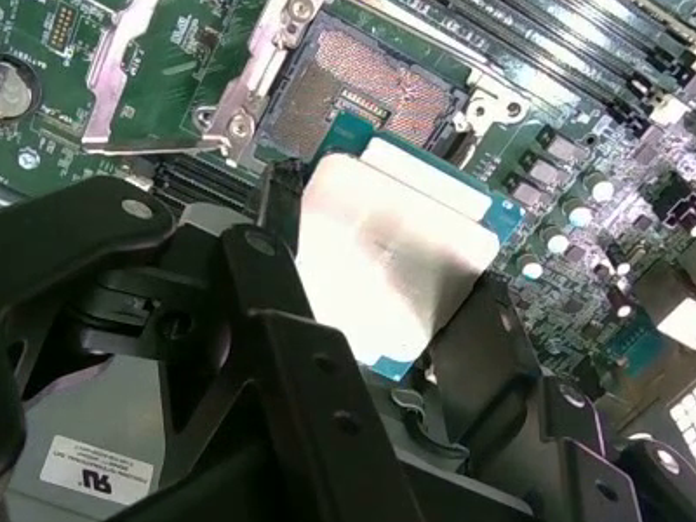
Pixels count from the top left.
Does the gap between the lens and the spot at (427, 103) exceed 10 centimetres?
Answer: Yep
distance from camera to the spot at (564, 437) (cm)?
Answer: ~10.8 centimetres
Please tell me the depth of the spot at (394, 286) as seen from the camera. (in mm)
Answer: ~155 millimetres
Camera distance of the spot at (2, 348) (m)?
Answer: ~0.071 metres
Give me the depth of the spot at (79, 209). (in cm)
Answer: ~9.9 centimetres
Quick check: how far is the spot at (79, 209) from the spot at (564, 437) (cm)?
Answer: ~8.1 centimetres
